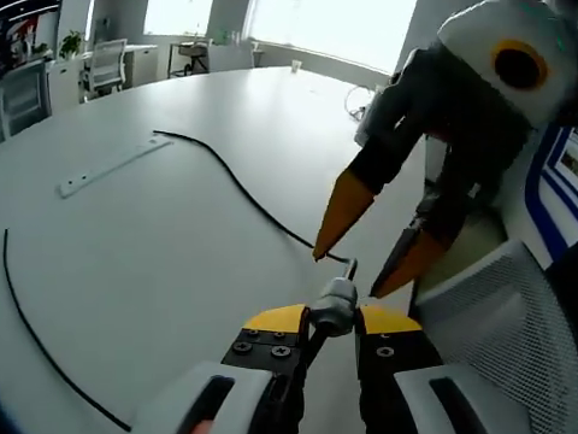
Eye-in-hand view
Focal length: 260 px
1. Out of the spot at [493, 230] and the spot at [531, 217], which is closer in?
The spot at [531, 217]
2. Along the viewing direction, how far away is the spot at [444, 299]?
~0.257m
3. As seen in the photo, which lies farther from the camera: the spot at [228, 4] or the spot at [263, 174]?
The spot at [228, 4]
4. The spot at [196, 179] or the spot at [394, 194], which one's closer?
The spot at [196, 179]
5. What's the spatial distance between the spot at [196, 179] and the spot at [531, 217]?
~2.118m
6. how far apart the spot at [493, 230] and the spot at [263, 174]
~2.302m
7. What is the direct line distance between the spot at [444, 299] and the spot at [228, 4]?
~3.424m
